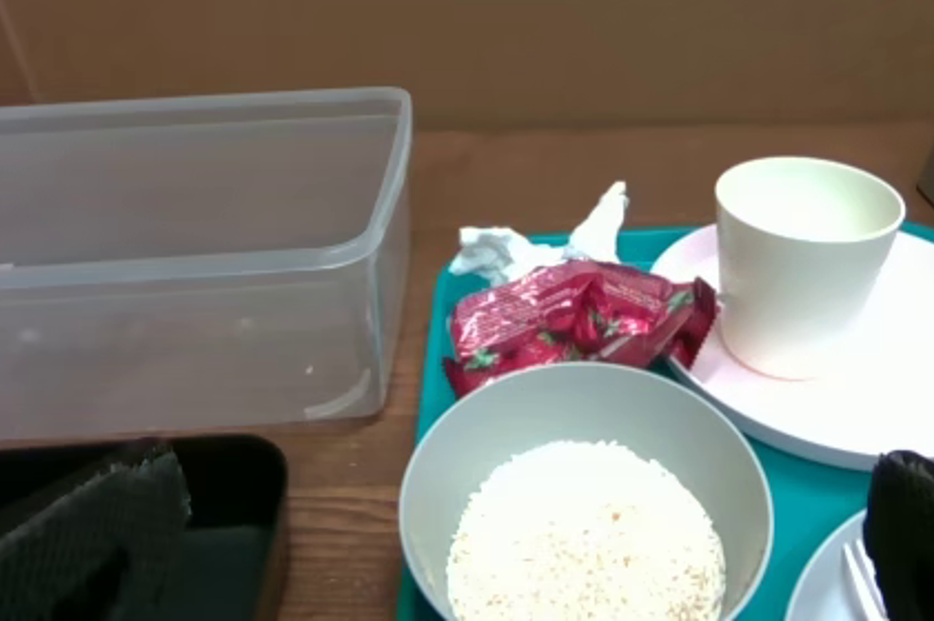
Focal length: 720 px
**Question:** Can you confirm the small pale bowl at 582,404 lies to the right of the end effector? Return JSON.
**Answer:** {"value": true}

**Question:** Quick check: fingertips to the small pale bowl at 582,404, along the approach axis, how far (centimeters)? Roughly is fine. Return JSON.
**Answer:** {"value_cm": 15}

